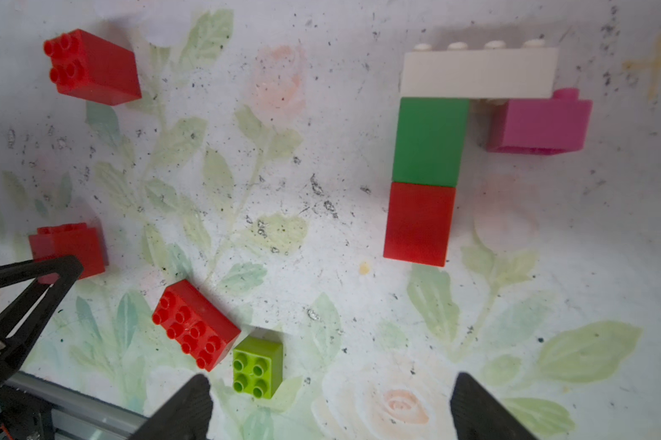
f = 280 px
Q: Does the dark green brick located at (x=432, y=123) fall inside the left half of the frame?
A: No.
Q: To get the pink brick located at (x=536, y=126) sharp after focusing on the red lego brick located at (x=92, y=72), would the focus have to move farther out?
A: No.
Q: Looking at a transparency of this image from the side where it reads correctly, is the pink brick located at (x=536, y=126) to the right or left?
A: Right.
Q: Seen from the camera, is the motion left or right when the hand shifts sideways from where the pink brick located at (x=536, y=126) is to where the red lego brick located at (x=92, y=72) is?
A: Left.
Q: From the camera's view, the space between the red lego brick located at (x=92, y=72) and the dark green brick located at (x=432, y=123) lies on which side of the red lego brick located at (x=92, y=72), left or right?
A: Right.
